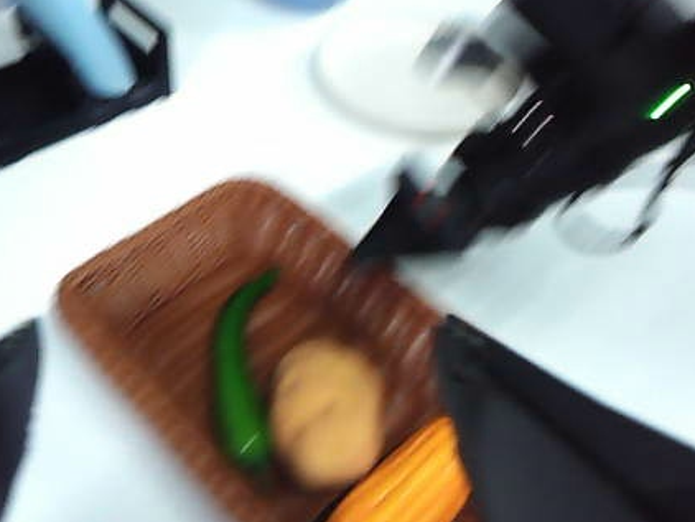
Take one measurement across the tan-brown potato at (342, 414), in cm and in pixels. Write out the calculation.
Actual size ~ 7.1 cm
Endpoints: (269, 414), (384, 414)
Size in the image = 384 - 269 = 115 px
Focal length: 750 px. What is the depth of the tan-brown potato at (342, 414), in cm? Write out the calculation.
Depth = focal length * actual size / size in the image = 750 * 7.1 / 115 = 46.3 cm
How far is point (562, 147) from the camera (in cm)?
41.3
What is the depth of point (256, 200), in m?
0.575
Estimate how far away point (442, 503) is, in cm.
41.7
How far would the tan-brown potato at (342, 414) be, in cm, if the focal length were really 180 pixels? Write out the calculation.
Depth = focal length * actual size / size in the image = 180 * 7.1 / 115 = 11.1 cm
